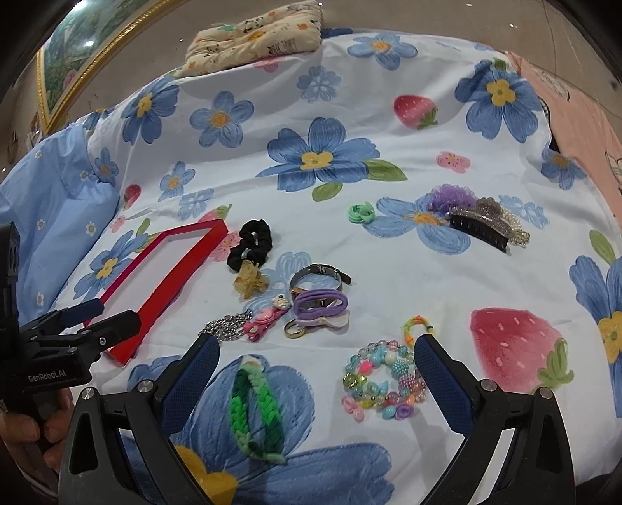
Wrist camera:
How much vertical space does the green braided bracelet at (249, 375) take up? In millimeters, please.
16
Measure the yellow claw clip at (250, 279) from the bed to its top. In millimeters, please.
18
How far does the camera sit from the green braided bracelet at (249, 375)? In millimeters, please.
170
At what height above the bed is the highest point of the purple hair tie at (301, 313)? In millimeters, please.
20
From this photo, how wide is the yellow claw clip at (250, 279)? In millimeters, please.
36
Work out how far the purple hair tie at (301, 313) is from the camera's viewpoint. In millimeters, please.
220
